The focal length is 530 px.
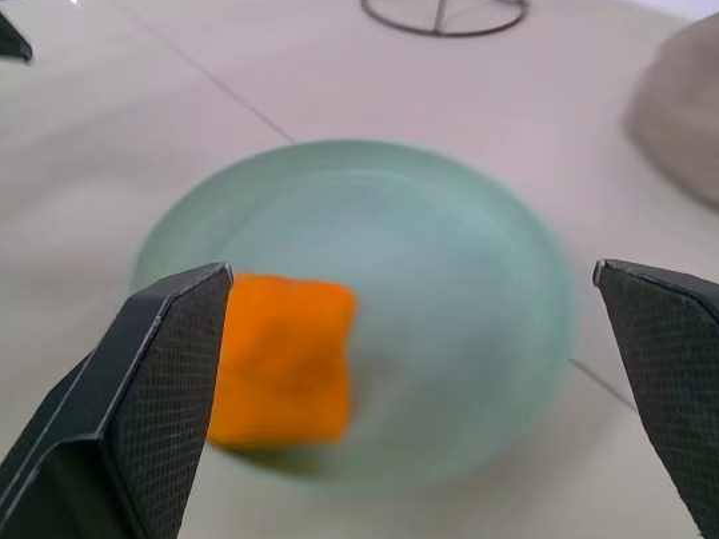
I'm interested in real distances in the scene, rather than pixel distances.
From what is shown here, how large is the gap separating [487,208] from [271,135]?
0.548 feet

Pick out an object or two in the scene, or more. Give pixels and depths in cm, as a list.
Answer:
- fruit (280, 359): 20.1 cm

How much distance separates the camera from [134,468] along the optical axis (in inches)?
2.42

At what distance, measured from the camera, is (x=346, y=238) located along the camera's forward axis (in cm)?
29.0

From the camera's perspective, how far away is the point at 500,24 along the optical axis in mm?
505

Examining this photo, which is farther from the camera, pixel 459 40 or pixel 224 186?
pixel 459 40

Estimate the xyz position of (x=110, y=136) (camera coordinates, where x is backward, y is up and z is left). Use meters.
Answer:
(-0.355, 0.093, 0.175)

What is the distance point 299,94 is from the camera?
41.8cm

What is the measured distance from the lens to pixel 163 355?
0.228 ft

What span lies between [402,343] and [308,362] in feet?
0.178

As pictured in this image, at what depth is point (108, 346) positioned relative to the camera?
0.218 ft

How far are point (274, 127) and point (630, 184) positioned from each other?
9.58 inches

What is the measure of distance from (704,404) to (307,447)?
0.156m

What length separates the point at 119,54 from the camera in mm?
448

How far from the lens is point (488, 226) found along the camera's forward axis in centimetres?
29.0

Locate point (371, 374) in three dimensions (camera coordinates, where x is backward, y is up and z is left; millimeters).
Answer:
(-230, -45, -5)

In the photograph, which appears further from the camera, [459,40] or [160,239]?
[459,40]

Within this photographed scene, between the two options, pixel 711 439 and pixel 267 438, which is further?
pixel 267 438
